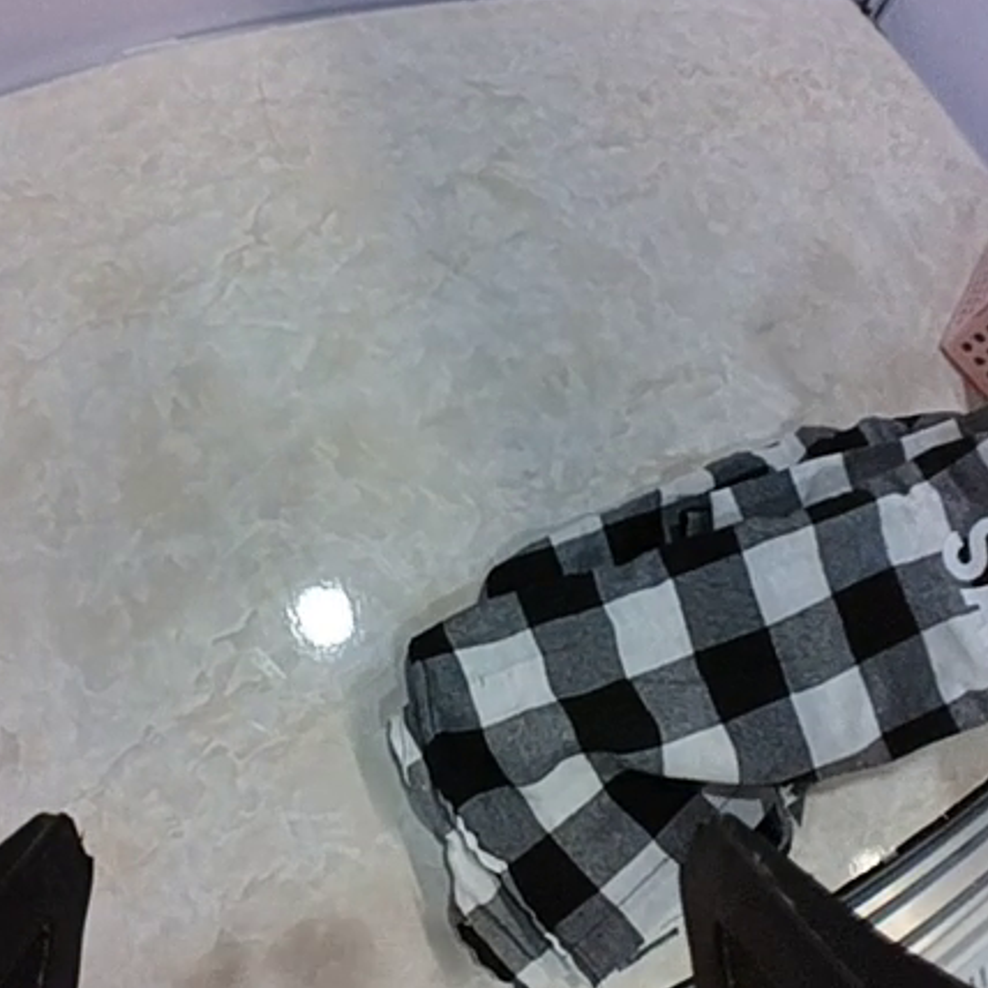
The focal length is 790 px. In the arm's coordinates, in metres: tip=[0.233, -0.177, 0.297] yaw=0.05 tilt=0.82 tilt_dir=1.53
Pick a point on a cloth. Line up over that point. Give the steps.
Cloth: at (832, 601)
Spot straight below the gripper: (327, 794)
Gap right in the picture: about 0.228 m
Gap up in the picture: about 0.077 m
Picture right, in the arm's axes = (cos(yaw), sin(yaw)) = (cos(0.05), sin(0.05)) = (0.999, 0.050)
Picture up, in the arm's axes = (-sin(yaw), cos(yaw)) = (-0.050, 0.999)
Move = gap right * picture right + gap up * picture up = 0.228 * (0.999, 0.050) + 0.077 * (-0.050, 0.999) = (0.224, 0.088) m
Target = tip + move = (0.233, -0.177) + (0.224, 0.088) = (0.457, -0.089) m
Distance to move = sqrt(0.224^2 + 0.088^2) = 0.241 m
Lined up before the move (within 0.02 m)? 0.241 >= 0.02, so no
